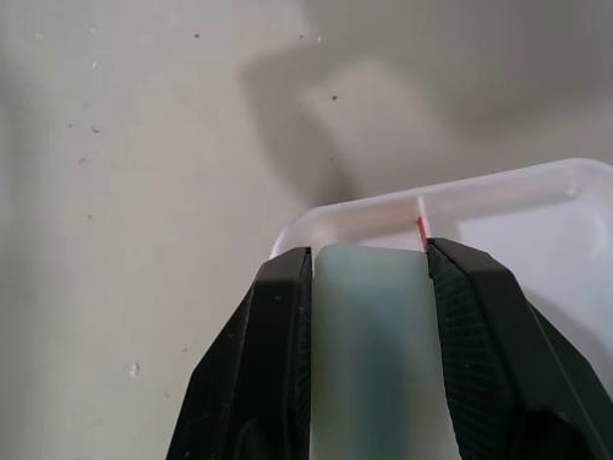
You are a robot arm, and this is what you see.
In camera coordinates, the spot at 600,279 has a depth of 117 mm.
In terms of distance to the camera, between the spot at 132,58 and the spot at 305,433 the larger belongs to the spot at 132,58.
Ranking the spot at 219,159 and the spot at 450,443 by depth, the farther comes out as the spot at 219,159.
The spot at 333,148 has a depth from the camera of 143 mm.
